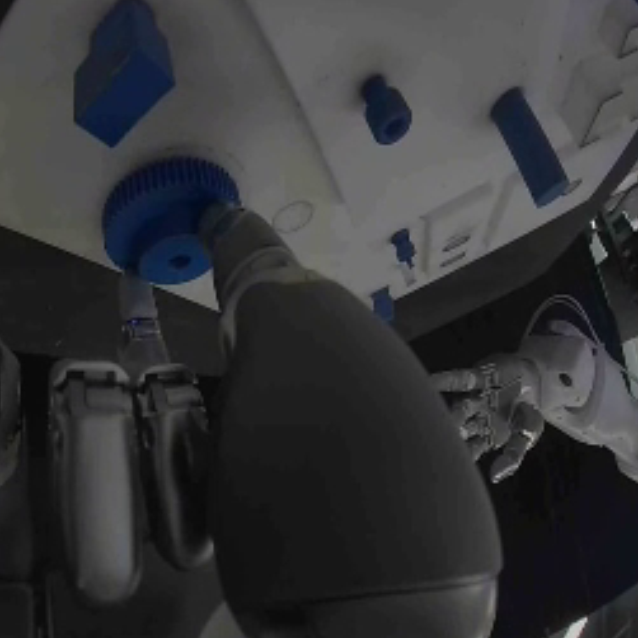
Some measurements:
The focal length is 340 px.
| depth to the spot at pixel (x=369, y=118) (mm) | 98 |
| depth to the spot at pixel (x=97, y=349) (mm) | 231 |
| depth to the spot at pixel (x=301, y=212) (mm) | 175 |
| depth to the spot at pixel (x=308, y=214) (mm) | 180 |
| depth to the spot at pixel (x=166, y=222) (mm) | 119 |
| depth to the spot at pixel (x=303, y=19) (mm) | 74 |
